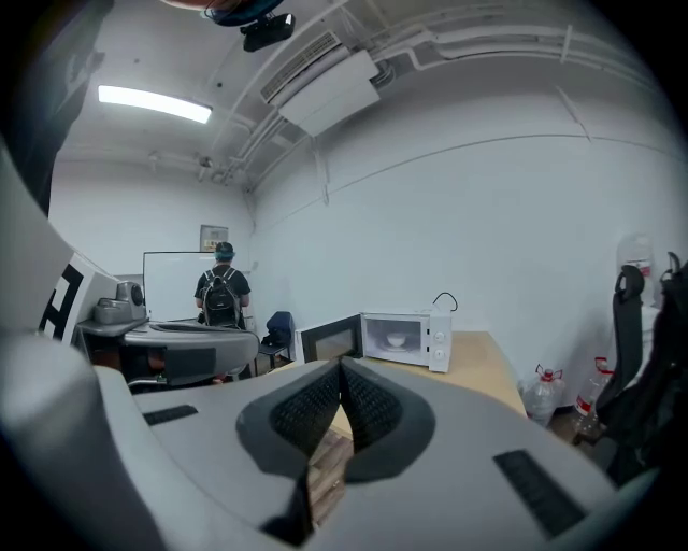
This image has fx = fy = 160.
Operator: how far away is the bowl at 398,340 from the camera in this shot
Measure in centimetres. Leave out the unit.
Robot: 73.1
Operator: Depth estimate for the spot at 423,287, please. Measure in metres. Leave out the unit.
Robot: 1.088
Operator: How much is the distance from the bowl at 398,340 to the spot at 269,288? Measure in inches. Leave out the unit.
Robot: 79.0
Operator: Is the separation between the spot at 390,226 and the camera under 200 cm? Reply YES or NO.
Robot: YES
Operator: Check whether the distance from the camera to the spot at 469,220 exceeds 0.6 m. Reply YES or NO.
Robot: YES
